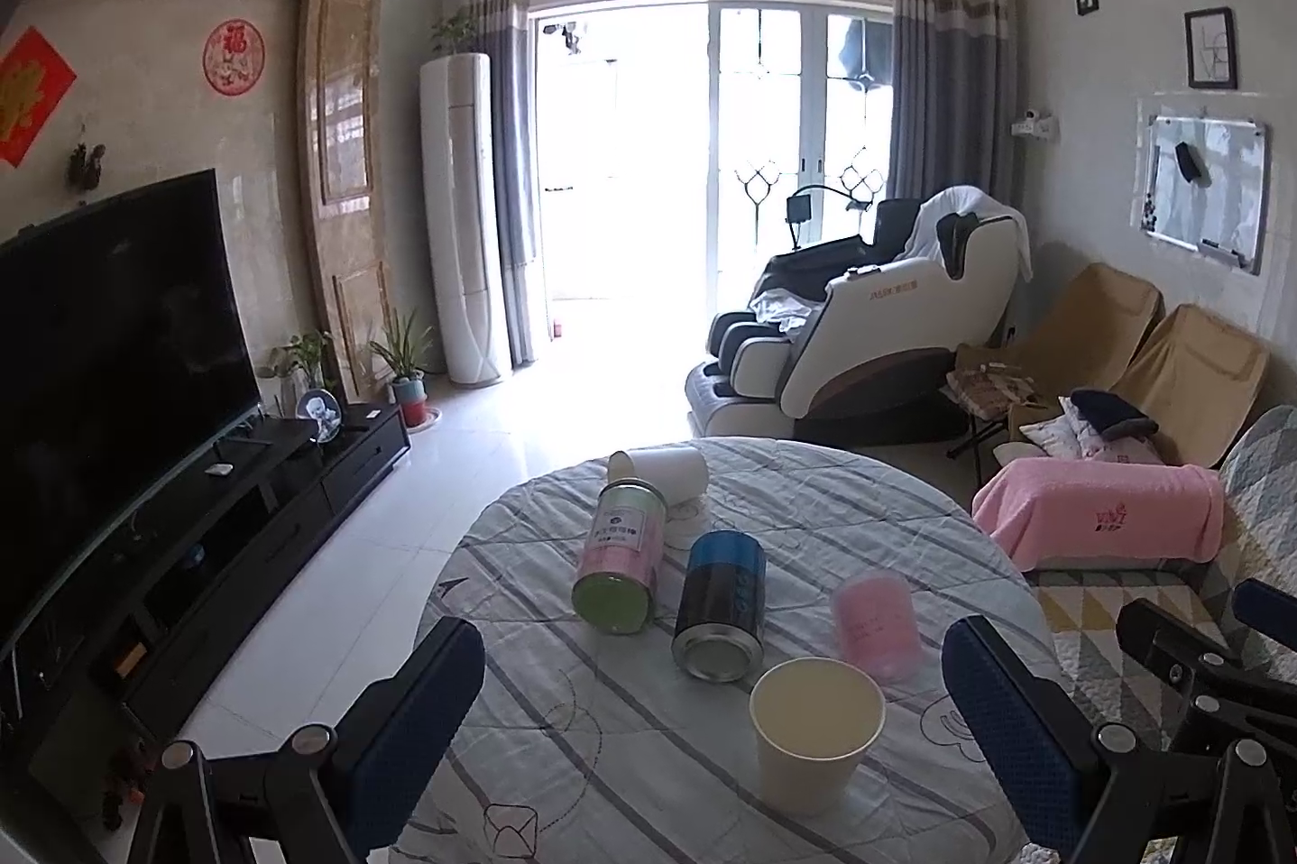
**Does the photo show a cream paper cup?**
Yes

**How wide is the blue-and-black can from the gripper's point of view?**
6.2 cm

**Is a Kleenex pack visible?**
No

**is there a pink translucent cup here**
Yes

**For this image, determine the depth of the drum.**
This photo doesn't show any drum.

